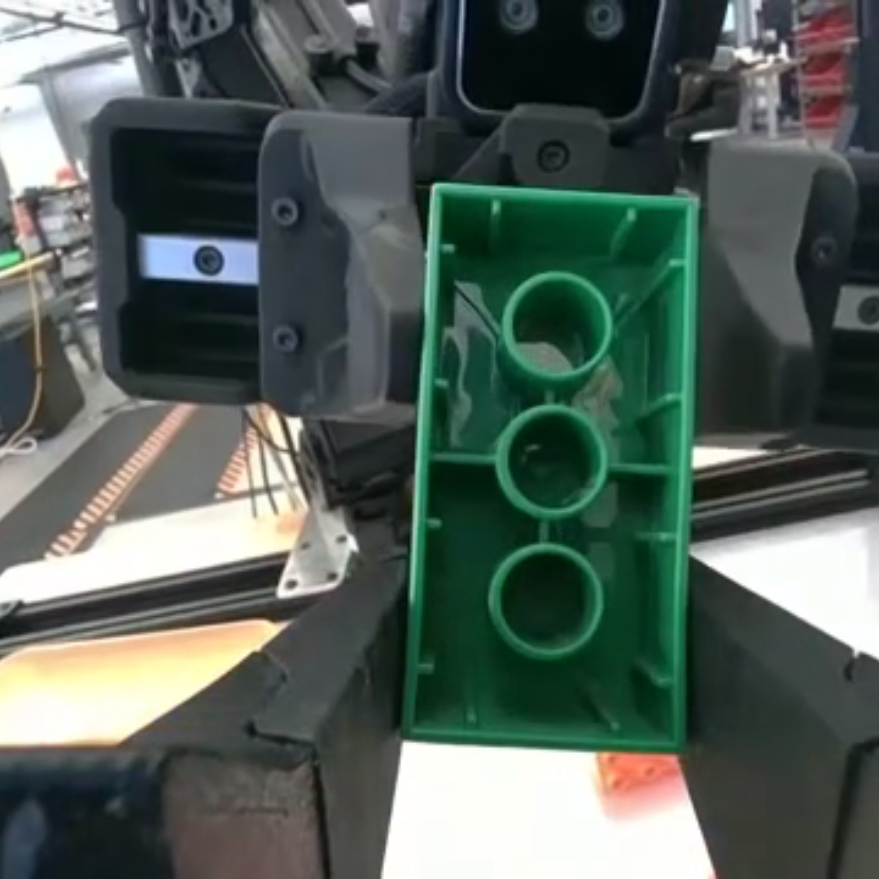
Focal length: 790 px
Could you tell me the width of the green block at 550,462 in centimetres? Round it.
3 centimetres.

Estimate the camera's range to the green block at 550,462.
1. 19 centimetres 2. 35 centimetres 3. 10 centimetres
3.

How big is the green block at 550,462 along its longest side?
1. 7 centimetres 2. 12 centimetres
1.

